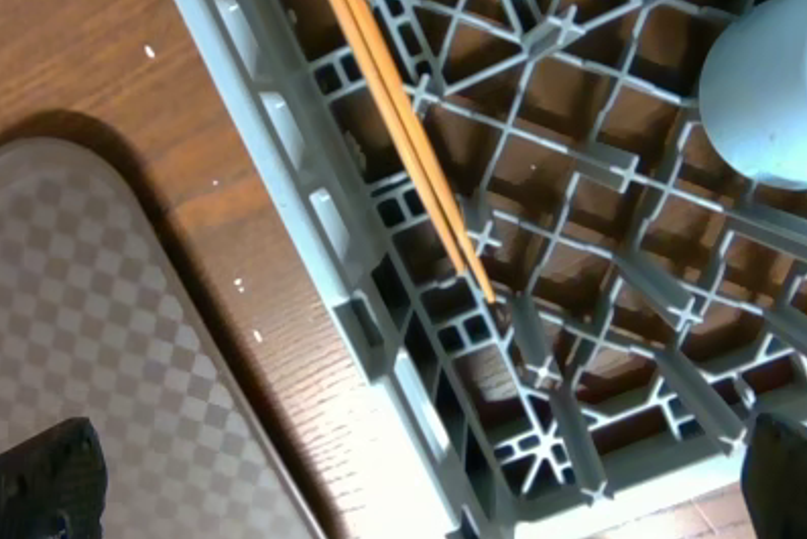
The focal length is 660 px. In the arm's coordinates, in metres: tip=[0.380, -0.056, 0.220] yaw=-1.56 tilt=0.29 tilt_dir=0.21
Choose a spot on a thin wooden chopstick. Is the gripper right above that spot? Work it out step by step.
Thin wooden chopstick: at (440, 216)
Where the gripper would land: (437, 241)
Error right in the picture ≈ 0.001 m
Error up in the picture ≈ 0.011 m
Picture right, in the arm's axes = (cos(yaw), sin(yaw)) = (cos(-1.56), sin(-1.56)) = (0.011, -1.000)
Picture up, in the arm's axes = (-sin(yaw), cos(yaw)) = (1.000, 0.011)
Move = error right × picture right + error up × picture up = 0.001 × (0.011, -1.000) + 0.011 × (1.000, 0.011) = (0.011, -0.001) m
New position = tip + move = (0.380, -0.056) + (0.011, -0.001) = (0.391, -0.057) m
Distance to move = √(0.011² + (-0.001)²) = 0.011 m
Lined up (within 0.02 m)? 0.011 < 0.02, so yes
